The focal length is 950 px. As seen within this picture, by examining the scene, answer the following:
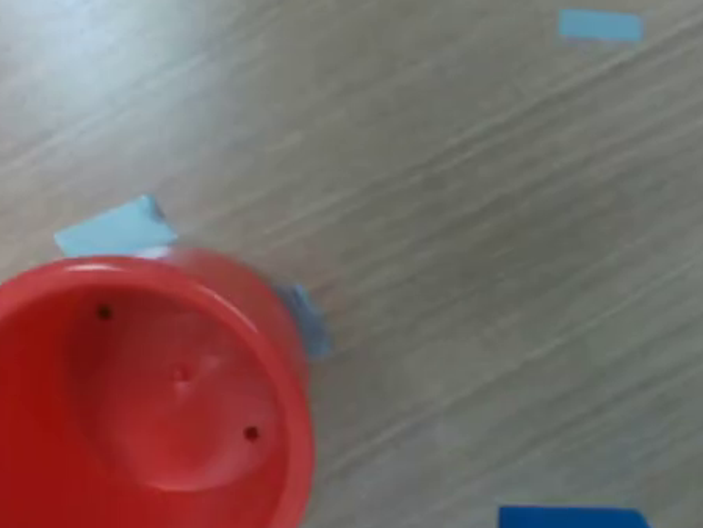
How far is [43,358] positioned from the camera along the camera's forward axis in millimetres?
286

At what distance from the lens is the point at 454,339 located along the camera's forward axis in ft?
0.99

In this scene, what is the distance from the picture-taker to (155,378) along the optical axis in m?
0.30

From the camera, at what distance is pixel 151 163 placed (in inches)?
11.72

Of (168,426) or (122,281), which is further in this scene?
(168,426)

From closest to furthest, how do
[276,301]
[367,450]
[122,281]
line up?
[122,281], [276,301], [367,450]

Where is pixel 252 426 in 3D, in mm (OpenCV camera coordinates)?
(-31, 52, 304)

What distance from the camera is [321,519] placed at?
31.6 cm

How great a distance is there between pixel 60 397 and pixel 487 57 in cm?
16.5

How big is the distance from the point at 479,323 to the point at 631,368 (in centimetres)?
5.1

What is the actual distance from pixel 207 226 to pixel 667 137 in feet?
0.47

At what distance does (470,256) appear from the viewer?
298mm

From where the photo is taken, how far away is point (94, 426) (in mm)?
304

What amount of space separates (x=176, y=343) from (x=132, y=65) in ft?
0.28

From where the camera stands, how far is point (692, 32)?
283 millimetres

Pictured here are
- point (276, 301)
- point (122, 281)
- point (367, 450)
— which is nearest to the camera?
point (122, 281)

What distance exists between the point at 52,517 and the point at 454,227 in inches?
5.64

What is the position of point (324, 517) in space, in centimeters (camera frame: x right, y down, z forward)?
(-0.9, 8.4, 31.6)

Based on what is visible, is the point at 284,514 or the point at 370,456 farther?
the point at 370,456

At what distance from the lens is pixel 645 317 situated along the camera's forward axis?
0.979ft

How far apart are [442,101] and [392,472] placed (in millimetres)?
120

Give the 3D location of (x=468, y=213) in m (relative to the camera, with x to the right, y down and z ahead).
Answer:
(0.036, -0.016, 0.296)
